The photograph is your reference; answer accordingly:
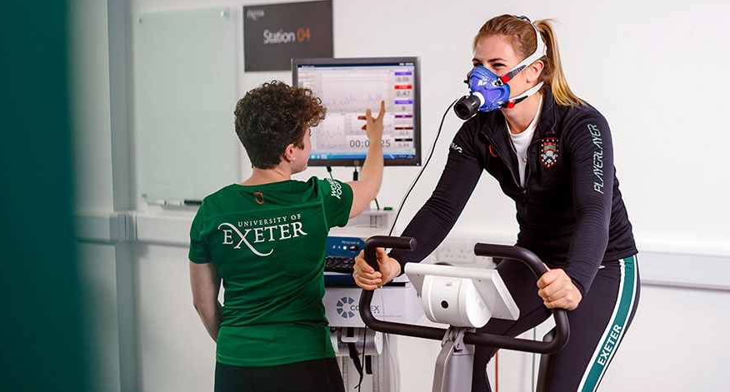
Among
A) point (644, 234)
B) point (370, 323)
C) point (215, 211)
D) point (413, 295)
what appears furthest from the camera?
point (644, 234)

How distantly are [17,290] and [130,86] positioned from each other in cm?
200

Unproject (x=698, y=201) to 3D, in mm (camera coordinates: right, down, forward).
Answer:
(1166, 20, 2357)

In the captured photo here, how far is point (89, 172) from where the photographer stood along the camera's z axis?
2671mm

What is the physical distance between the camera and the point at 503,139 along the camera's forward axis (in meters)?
1.74

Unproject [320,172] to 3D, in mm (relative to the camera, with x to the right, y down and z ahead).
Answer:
(-196, -103, 2984)

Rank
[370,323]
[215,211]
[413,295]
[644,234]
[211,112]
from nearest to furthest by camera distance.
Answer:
[370,323]
[215,211]
[413,295]
[644,234]
[211,112]

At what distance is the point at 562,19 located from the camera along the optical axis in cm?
248

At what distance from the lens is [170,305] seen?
11.2 ft

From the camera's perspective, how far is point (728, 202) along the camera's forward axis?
7.60 feet

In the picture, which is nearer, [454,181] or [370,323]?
[370,323]

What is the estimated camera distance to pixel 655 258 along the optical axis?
7.84 feet

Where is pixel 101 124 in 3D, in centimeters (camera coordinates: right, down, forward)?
(-129, -35, 331)

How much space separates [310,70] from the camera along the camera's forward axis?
7.50 ft

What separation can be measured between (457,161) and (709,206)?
1.10 metres

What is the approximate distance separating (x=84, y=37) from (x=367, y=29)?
4.39ft

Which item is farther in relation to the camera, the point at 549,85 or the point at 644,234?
the point at 644,234

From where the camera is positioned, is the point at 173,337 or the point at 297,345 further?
the point at 173,337

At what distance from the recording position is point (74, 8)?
2639mm

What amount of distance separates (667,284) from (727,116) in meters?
0.62

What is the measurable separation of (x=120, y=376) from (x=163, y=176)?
3.43ft

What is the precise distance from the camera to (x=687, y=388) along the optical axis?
245cm

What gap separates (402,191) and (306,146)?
3.49ft
